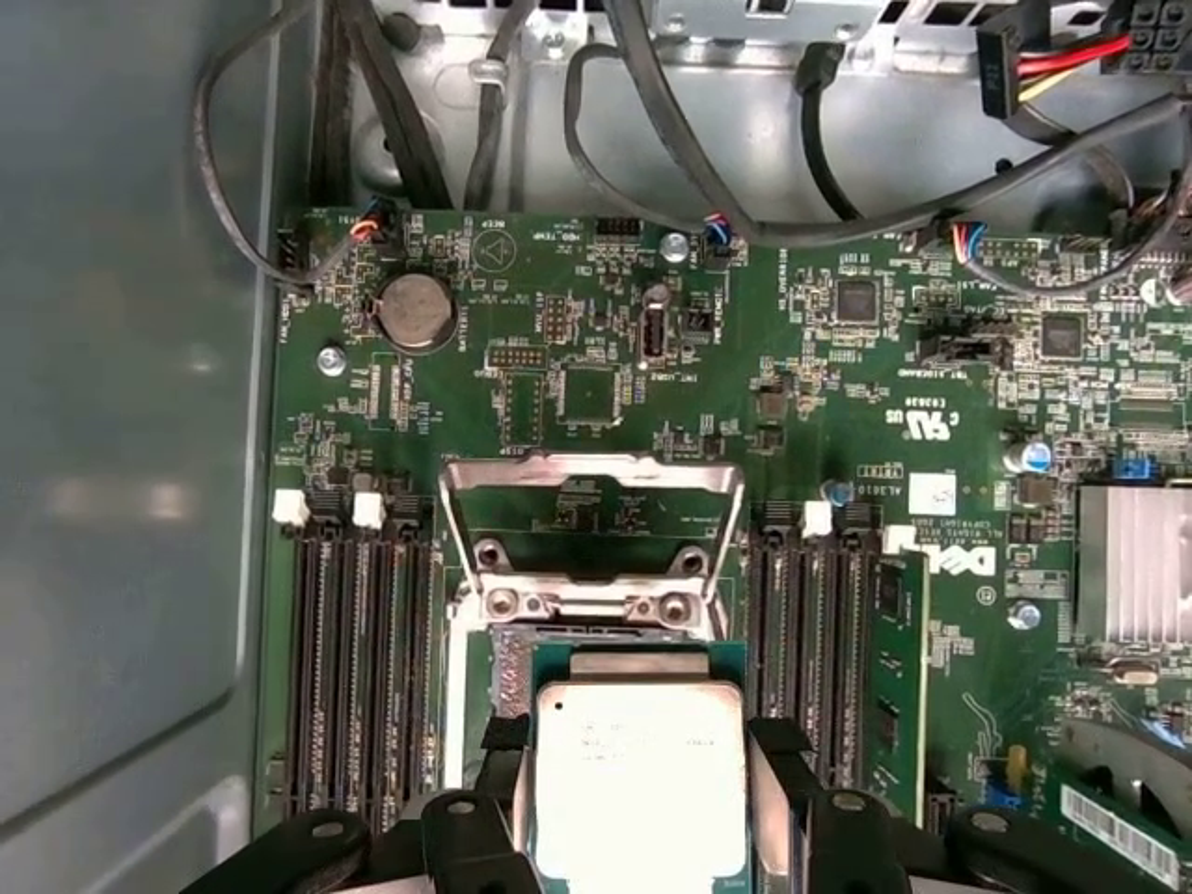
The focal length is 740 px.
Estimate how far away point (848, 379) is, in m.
0.204
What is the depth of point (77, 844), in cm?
13.6
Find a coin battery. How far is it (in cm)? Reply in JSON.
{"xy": [414, 313], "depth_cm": 19.9}
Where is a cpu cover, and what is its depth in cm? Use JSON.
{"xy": [593, 468], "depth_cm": 19.7}
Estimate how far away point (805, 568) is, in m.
0.198
